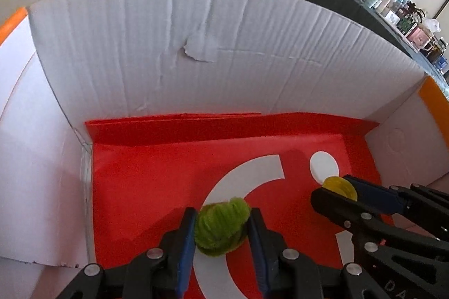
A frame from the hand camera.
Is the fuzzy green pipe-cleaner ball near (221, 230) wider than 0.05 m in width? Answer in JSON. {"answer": false}
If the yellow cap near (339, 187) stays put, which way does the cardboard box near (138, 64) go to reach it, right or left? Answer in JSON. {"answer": "right"}
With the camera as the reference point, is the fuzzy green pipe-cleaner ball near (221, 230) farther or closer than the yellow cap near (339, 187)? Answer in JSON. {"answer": "closer"}
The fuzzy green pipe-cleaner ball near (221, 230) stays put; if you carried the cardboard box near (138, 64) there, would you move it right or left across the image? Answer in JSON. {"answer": "right"}
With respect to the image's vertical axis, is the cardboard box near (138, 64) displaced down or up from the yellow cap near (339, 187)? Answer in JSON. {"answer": "up"}
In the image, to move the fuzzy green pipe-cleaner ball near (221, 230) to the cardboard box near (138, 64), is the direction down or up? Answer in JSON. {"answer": "up"}
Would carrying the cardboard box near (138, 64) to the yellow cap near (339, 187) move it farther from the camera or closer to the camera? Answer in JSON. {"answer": "farther"}
